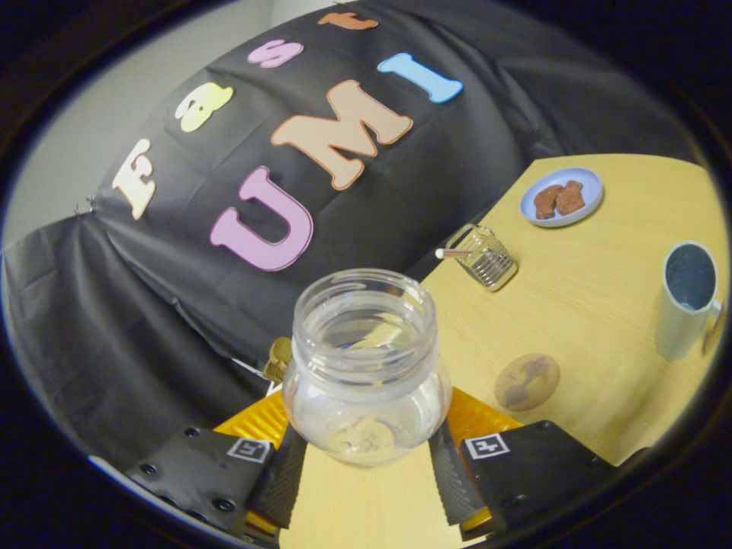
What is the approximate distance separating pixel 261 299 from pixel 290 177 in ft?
1.439

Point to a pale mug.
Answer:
(687, 299)

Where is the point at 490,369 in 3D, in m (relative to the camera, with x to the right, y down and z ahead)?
(0.168, 0.145, 0.284)

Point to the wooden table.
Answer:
(594,305)

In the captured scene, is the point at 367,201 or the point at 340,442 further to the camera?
the point at 367,201

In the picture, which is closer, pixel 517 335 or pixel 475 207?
pixel 517 335

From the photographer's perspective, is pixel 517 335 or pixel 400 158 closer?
pixel 517 335

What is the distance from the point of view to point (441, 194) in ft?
2.246

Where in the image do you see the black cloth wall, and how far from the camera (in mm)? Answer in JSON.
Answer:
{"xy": [182, 268], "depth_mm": 700}

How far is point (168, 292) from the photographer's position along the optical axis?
0.708 m

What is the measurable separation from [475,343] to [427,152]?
619 mm

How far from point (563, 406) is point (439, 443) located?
0.208 metres

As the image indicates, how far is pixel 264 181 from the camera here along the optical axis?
651 millimetres

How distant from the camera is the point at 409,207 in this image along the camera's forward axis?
2.275ft

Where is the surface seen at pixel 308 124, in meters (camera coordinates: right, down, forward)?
(-0.174, -0.515, 0.605)

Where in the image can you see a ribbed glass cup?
[485,258]

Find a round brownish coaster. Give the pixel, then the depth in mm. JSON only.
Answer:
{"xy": [526, 381], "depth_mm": 227}

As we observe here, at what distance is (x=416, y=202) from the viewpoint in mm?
690

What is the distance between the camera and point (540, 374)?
218 mm

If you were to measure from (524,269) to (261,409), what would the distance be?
0.444m

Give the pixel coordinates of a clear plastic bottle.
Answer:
[365, 366]

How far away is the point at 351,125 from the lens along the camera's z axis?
613mm

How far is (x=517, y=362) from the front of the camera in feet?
0.850
